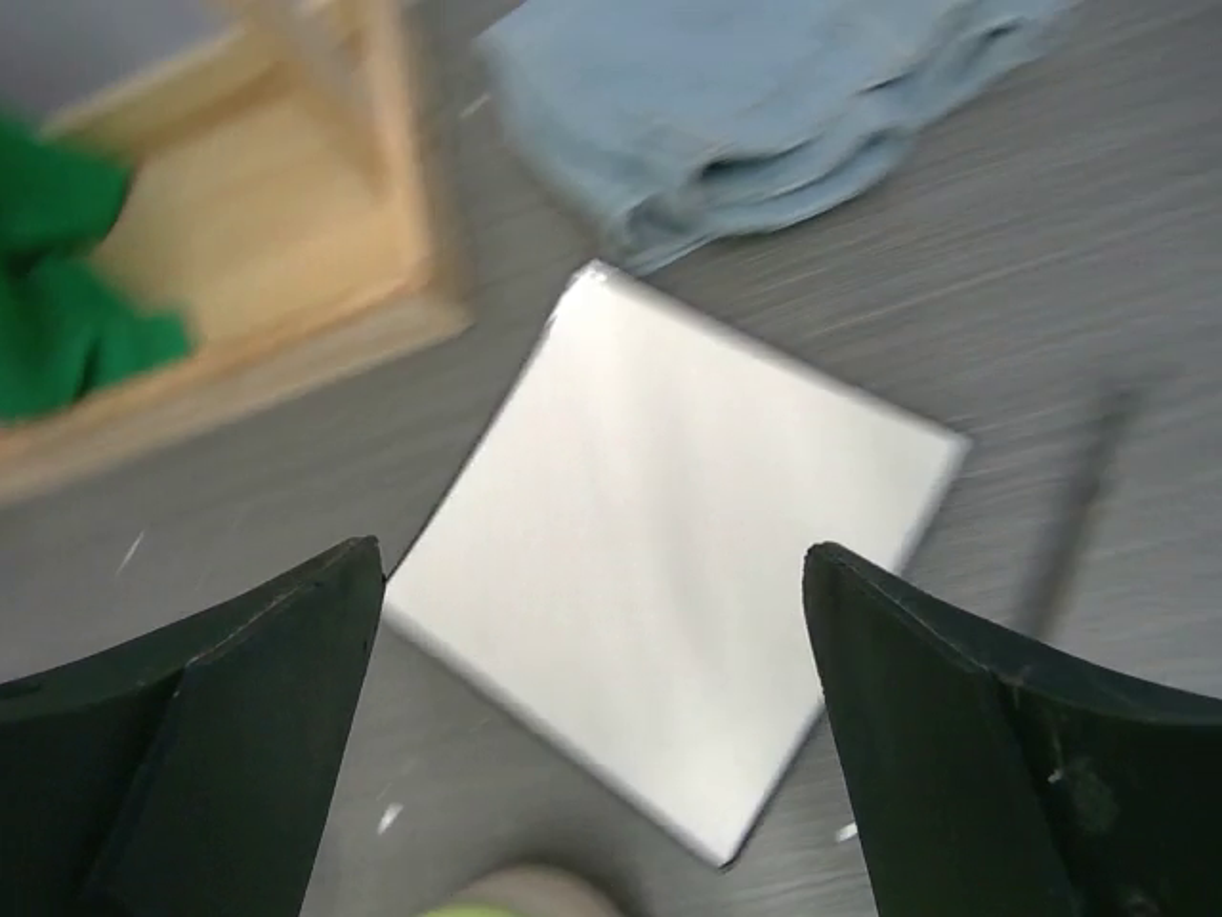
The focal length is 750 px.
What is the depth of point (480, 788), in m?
0.37
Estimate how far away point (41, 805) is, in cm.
6.1
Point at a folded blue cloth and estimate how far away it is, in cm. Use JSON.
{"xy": [764, 96], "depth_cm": 39.2}
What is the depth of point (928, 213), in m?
0.38
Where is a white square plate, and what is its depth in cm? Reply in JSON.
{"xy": [669, 612], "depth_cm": 35.4}
